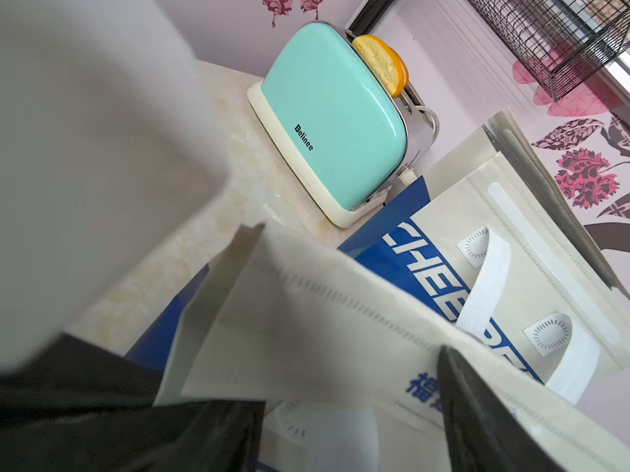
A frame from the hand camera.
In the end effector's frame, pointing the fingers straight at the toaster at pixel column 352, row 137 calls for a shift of 0.3 centimetres to the left and 4.0 centimetres down.
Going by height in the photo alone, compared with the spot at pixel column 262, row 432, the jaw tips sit higher.
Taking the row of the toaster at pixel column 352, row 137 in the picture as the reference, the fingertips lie below it.
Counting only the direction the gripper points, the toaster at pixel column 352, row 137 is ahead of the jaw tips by 36.3 centimetres.
